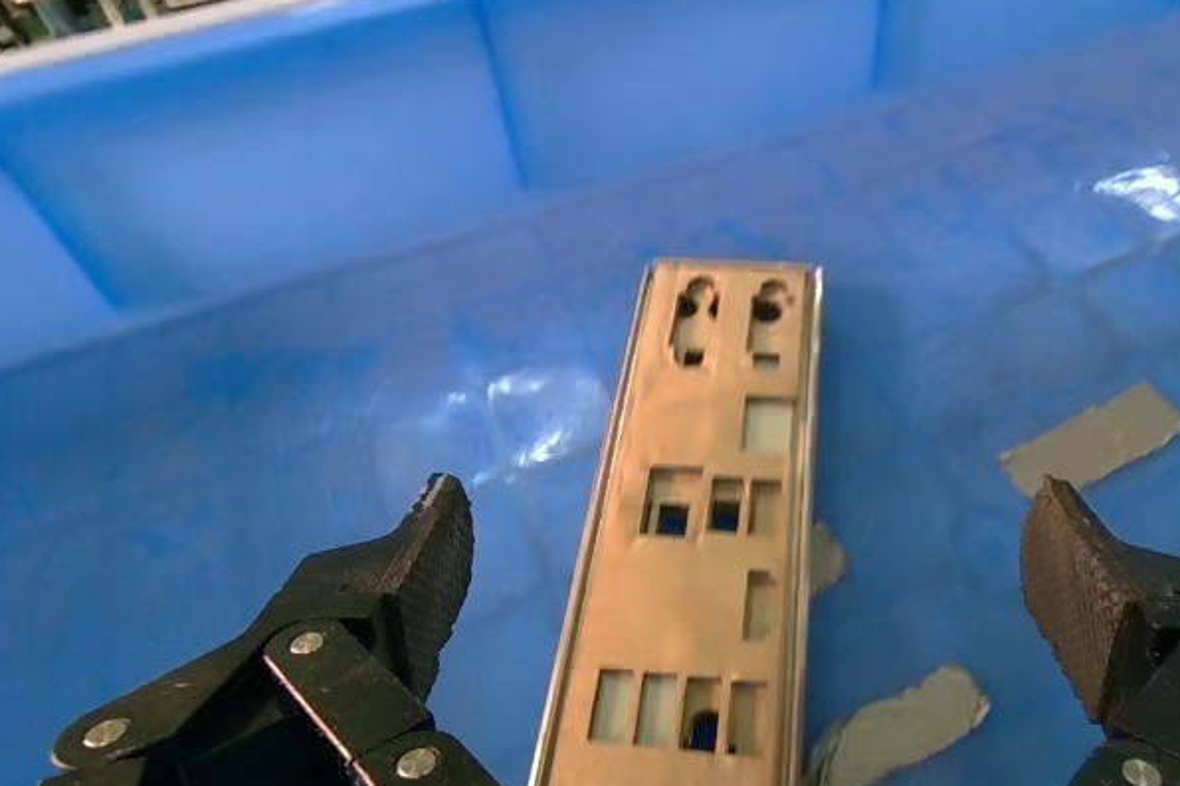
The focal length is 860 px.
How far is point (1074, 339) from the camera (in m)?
0.245
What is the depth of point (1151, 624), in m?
0.114
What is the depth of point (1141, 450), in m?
0.219
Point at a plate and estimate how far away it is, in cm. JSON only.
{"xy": [707, 565], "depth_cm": 19.4}
